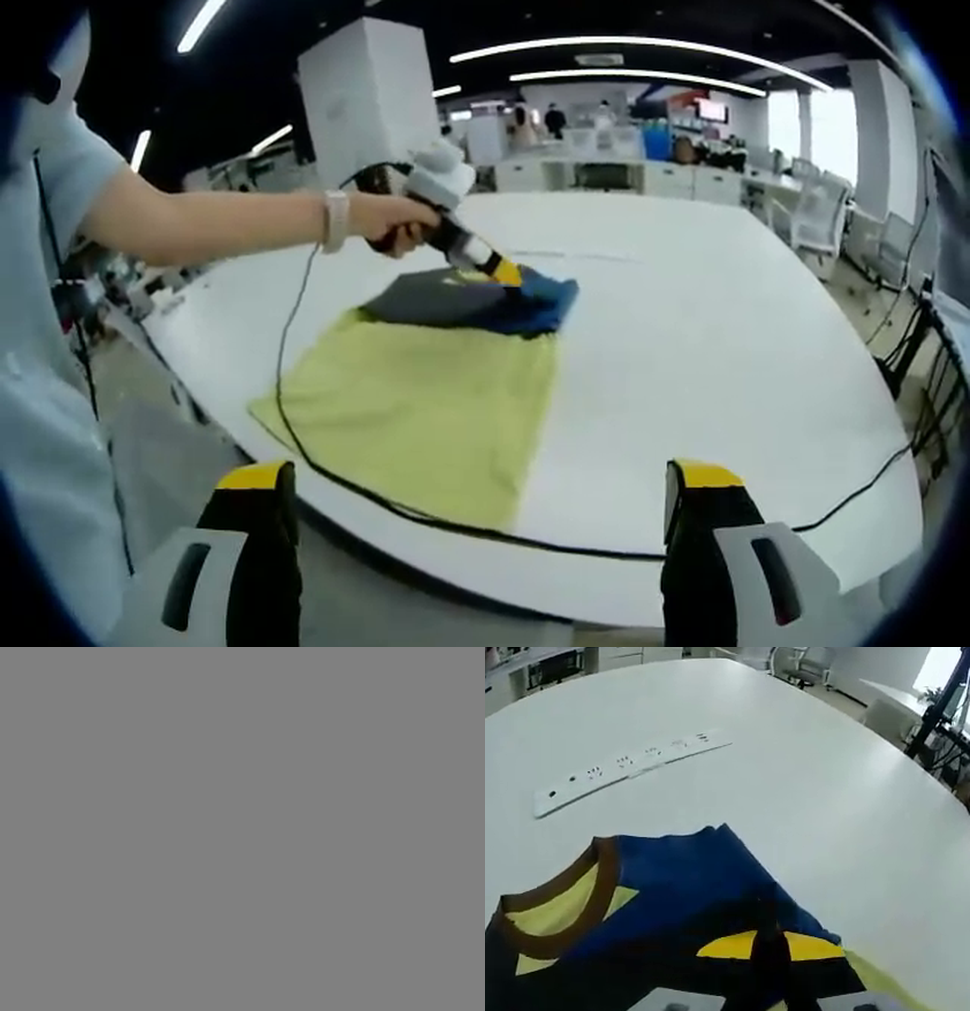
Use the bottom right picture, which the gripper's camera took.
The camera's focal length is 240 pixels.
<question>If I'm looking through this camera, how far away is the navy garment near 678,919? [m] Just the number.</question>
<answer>0.169</answer>
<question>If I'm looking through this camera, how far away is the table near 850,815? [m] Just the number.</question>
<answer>0.283</answer>
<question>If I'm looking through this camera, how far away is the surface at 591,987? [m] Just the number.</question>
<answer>0.124</answer>
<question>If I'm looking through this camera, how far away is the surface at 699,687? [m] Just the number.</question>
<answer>0.522</answer>
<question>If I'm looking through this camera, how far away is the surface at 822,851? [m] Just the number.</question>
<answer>0.238</answer>
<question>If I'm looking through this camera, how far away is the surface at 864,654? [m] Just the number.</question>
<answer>3.061</answer>
